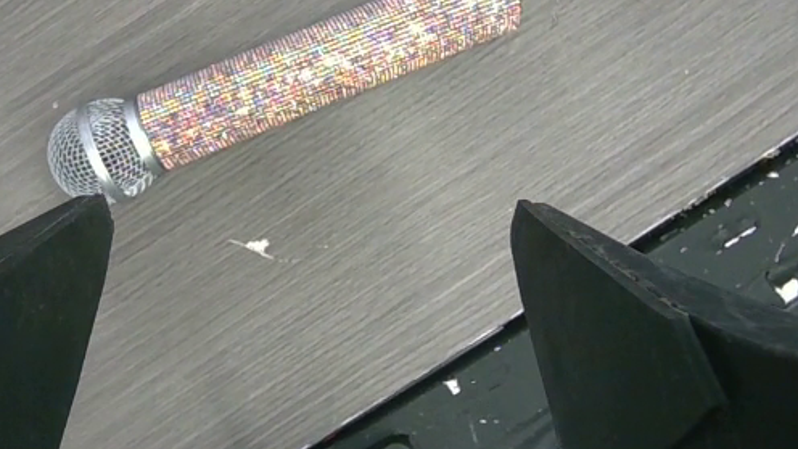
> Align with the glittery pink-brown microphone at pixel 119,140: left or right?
left
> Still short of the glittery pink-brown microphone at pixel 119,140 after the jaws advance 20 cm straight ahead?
no
